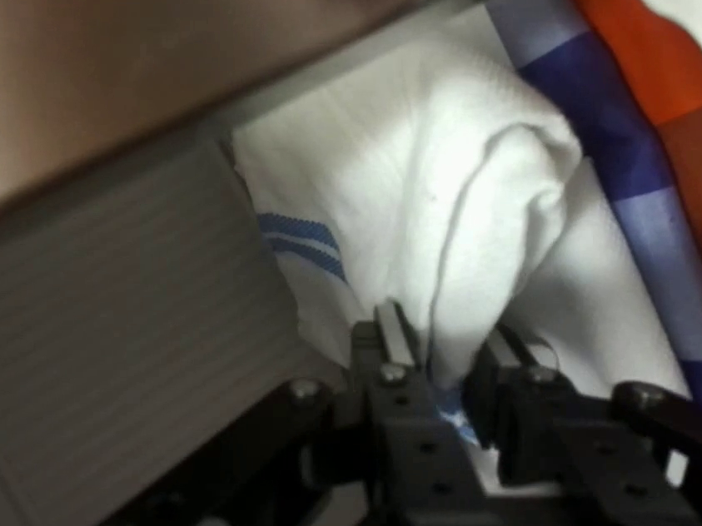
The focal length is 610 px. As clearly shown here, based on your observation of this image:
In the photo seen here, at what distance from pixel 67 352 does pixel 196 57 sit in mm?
300

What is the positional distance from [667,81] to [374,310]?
0.288 feet

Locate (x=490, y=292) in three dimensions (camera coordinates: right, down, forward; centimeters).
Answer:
(3.1, 0.7, 14.0)

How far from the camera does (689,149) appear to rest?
14.0cm

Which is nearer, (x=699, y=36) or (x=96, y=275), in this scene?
(x=699, y=36)

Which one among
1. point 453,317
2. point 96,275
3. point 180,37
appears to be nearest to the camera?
point 180,37

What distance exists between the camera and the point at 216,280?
35.2 cm

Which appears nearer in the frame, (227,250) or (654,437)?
(654,437)

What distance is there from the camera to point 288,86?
0.283 feet

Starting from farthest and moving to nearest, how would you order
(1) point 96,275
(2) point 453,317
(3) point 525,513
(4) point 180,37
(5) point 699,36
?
(1) point 96,275
(2) point 453,317
(5) point 699,36
(3) point 525,513
(4) point 180,37

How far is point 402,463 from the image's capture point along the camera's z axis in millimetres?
95

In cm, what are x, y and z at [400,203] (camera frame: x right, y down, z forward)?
(1.2, -1.5, 15.5)

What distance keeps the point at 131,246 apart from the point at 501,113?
263 mm

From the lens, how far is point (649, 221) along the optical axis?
0.485ft

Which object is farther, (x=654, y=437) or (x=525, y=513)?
(x=654, y=437)

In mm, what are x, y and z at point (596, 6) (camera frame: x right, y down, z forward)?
(55, -58, 144)

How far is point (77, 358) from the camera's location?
1.066 ft

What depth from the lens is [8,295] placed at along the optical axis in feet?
1.049

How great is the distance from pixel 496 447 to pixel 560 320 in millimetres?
38

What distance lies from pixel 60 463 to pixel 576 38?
1.014 feet

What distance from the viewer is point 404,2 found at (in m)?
0.086

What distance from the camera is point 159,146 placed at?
0.071m

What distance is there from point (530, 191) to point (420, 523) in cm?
7.5
